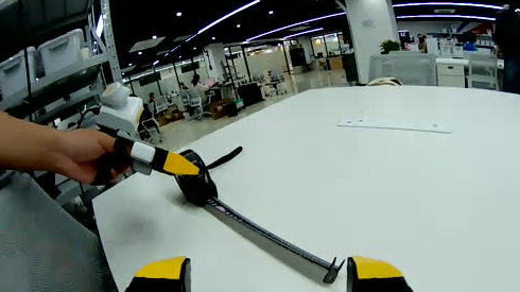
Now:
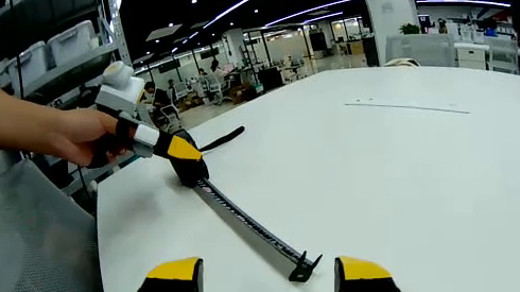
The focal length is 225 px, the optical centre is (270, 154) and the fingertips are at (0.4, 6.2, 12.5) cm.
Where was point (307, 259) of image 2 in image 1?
[335, 265]
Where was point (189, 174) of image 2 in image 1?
[197, 194]
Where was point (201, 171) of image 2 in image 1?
[211, 191]
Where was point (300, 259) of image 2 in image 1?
[330, 267]
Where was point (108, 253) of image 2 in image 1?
[119, 271]
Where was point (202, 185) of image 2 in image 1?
[213, 204]
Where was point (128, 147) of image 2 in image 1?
[130, 165]
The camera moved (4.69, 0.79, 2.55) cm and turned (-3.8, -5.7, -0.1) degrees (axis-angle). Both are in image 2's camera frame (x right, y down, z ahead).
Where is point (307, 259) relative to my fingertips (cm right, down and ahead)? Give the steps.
In image 1: (335, 265)
Lens distortion: too large to triangulate
Depth by eye ≈ 15.8 cm
Right of the camera ≈ 2.8 cm
Down from the camera ≈ 8.1 cm
From the fingertips = (right, down, depth) - fingertips = (2.8, 8.1, 15.8) - (0.4, 6.2, 12.5) = (2.4, 1.9, 3.3) cm
Is that point where the fingertips would close? no
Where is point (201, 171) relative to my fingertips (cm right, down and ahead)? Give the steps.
In image 1: (211, 191)
Lens distortion: small
Without the rotation = (211, 191) rotated by (3.8, 5.7, 0.1) degrees = (235, 175)
Parallax in x = 235 - 201 = 34 px
Pixels from centre = 235 - 270 = -35 px
Depth = (focal length * move right - pixels from centre * move ahead) / parallax = (225 * 4.69 - (-35) * 2.55) / 34 = (1055.25 - (-89.25)) / 34 = 1144.5 / 34 = 33.7 cm
Right of the camera ≈ -10.7 cm
Down from the camera ≈ 2.6 cm
From the fingertips = (right, down, depth) - fingertips = (-10.7, 2.6, 33.7) - (0.4, 6.2, 12.5) = (-11.1, -3.6, 21.2) cm
Is that point where the fingertips would close? no
